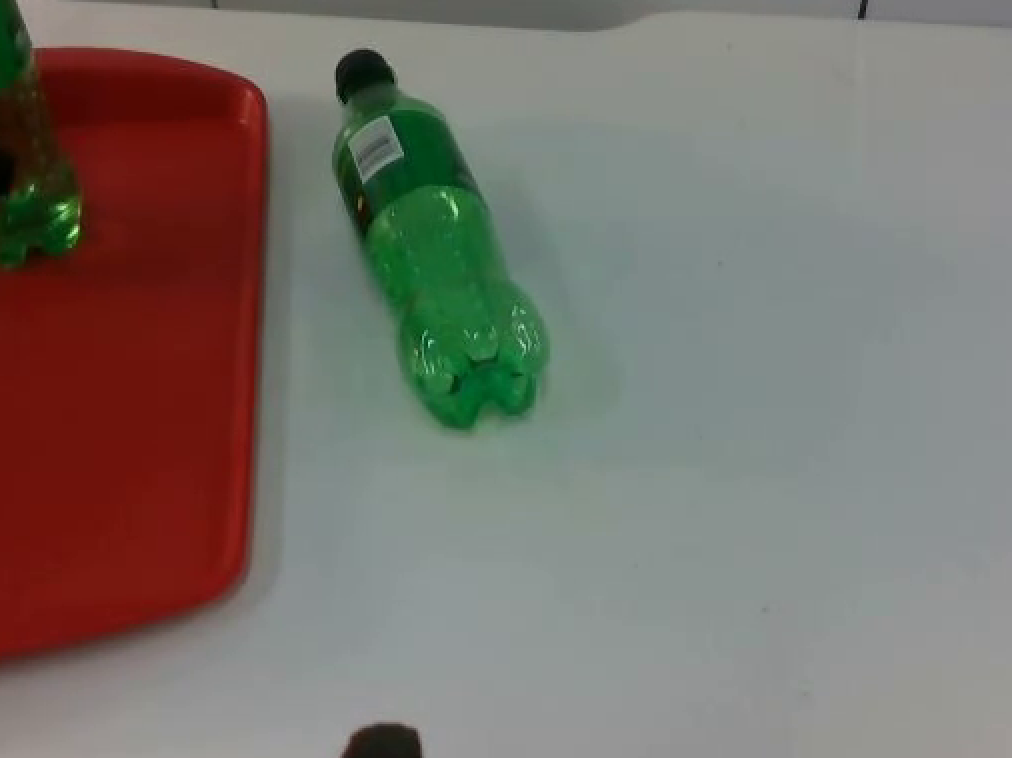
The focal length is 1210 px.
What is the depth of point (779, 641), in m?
0.443
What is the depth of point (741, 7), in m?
0.721
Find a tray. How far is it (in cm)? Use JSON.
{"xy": [49, 419], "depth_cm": 52.8}
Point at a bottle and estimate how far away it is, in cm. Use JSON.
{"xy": [471, 331], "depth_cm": 48.6}
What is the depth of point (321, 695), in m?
0.436
